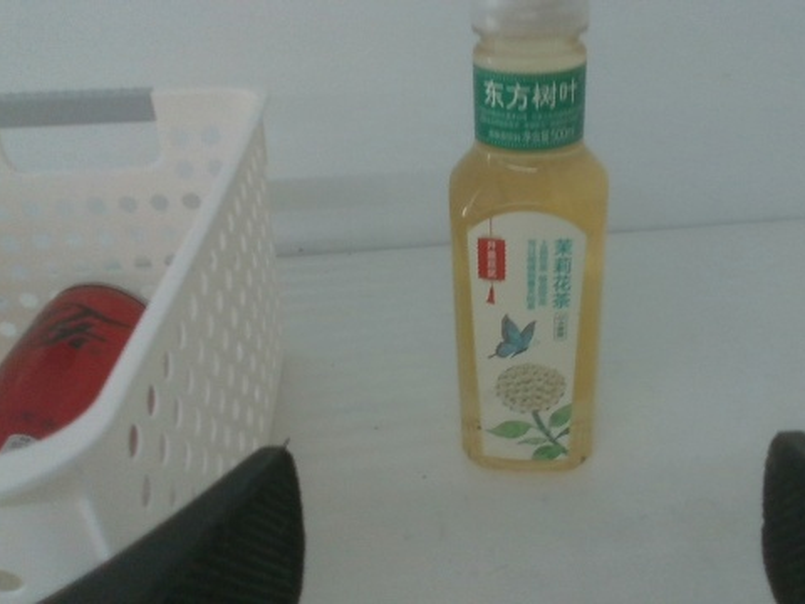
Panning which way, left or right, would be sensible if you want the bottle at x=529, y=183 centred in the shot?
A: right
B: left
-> A
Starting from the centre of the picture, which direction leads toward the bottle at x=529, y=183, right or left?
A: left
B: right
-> B
